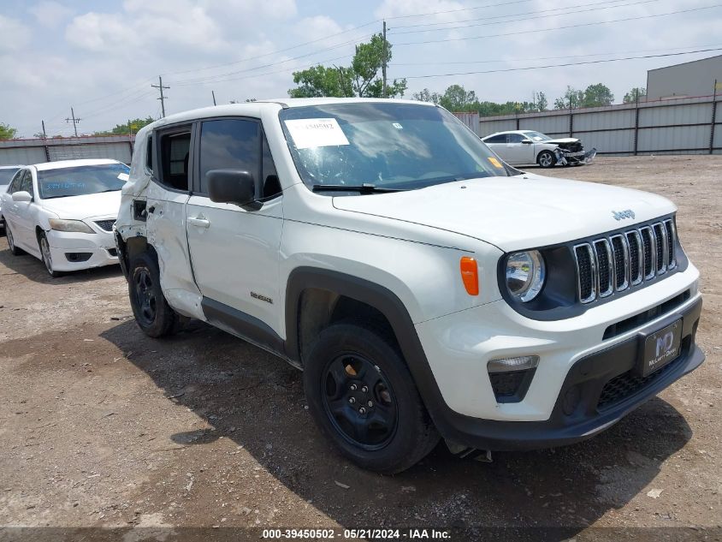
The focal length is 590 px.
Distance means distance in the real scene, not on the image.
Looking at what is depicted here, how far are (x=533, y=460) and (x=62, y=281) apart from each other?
24.3 feet

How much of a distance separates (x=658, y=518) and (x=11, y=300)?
25.0ft

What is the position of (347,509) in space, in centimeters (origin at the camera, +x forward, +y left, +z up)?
(287, 6, -115)

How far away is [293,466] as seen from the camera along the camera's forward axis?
3.27m

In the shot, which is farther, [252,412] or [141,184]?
[141,184]

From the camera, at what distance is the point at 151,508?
2986mm

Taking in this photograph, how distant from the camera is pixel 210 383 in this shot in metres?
4.48

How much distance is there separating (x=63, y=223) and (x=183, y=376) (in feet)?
15.9

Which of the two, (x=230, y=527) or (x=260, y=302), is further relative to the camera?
(x=260, y=302)

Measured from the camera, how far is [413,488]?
9.80ft

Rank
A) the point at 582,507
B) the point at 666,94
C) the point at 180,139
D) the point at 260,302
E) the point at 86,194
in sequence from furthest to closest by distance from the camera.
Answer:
the point at 666,94 → the point at 86,194 → the point at 180,139 → the point at 260,302 → the point at 582,507

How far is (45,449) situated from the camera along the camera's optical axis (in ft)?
12.0

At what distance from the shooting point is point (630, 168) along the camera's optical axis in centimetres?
2098

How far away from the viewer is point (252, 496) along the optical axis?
3027mm

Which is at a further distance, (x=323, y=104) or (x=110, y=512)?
(x=323, y=104)

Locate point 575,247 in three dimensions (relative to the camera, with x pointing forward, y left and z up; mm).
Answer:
(2532, -917, 103)

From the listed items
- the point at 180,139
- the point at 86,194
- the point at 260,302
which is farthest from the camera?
the point at 86,194

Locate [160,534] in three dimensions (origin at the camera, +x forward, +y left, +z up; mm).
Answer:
(2781, 943, -1238)

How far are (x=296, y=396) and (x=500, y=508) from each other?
1.75 metres

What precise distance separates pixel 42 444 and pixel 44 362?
1.67 metres

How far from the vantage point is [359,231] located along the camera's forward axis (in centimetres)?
288

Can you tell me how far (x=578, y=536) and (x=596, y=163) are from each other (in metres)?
25.0

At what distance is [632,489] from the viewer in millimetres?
2882
